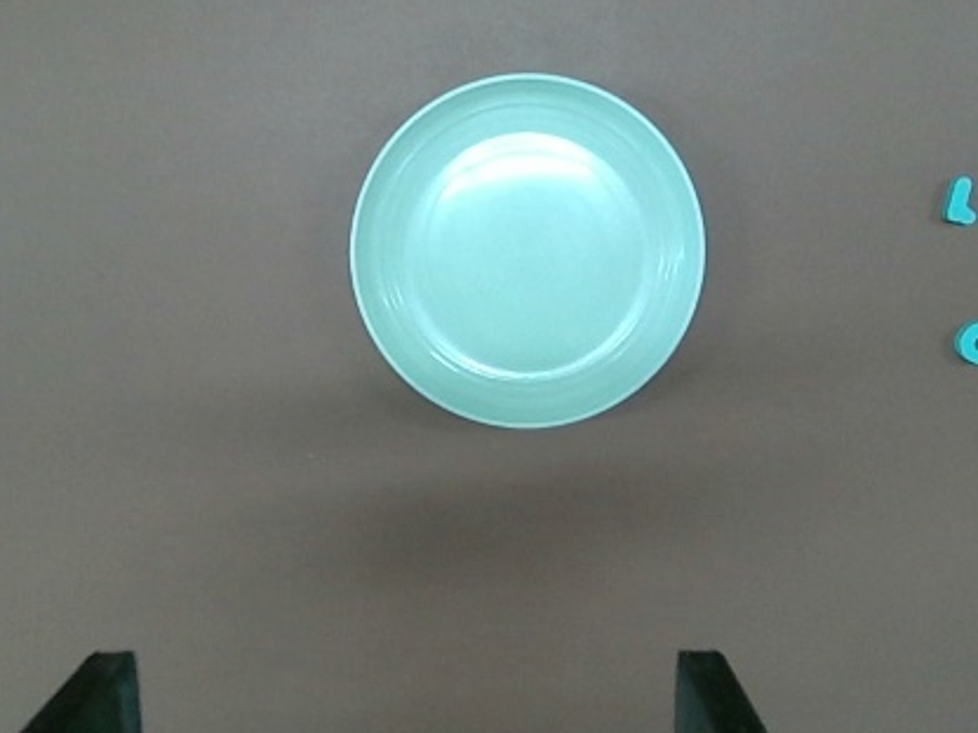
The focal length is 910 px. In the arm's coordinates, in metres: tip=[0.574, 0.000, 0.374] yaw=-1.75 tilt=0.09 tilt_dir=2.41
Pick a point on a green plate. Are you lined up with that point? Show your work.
Green plate: at (525, 229)
Going straight down, the gripper lands at: (480, 329)
Gap right in the image: about 0.027 m
Gap up in the image: about 0.058 m
Image right, in the arm's axes = (cos(yaw), sin(yaw)) = (cos(-1.75), sin(-1.75)) = (-0.178, -0.984)
Image up, in the arm's axes = (-sin(yaw), cos(yaw)) = (0.984, -0.178)
Move = gap right * image right + gap up * image up = 0.027 * (-0.178, -0.984) + 0.058 * (0.984, -0.178) = (0.052, -0.037) m
Goal = tip + move = (0.574, 0.000) + (0.052, -0.037) = (0.626, -0.037) m
Distance to move = sqrt(0.052^2 + (-0.037)^2) = 0.064 m
Lined up (within 0.02 m)? 0.064 >= 0.02, so no
